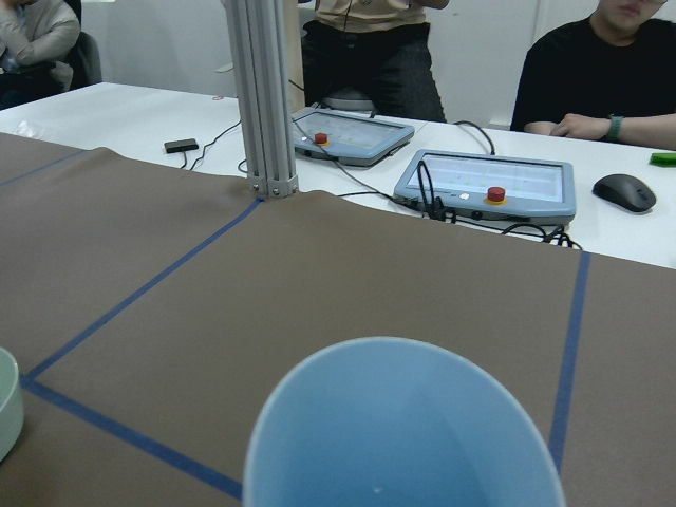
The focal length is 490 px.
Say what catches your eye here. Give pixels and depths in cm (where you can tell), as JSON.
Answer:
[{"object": "metal post", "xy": [264, 96], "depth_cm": 60.2}, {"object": "pale-blue cup", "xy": [407, 433]}]

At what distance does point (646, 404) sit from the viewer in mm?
360

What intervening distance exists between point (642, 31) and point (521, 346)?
1162mm

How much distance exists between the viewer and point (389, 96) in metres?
1.441

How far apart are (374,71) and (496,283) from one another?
44.45 inches

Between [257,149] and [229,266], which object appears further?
[257,149]

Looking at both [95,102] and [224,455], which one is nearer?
[224,455]

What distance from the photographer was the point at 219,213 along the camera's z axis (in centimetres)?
63.7

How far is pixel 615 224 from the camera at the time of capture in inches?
30.66

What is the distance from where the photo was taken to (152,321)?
45.7 centimetres

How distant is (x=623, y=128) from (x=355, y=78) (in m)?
0.750

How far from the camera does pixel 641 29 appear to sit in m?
1.194

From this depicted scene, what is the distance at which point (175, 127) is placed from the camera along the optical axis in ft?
4.215

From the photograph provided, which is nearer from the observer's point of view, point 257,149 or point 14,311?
point 14,311

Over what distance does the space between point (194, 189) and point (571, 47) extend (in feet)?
3.483

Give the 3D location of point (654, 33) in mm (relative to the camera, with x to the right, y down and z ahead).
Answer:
(776, -537, 1189)

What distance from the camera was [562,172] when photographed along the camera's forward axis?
0.877 meters

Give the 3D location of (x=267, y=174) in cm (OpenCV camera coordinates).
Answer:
(-9.6, -10.4, 66.0)
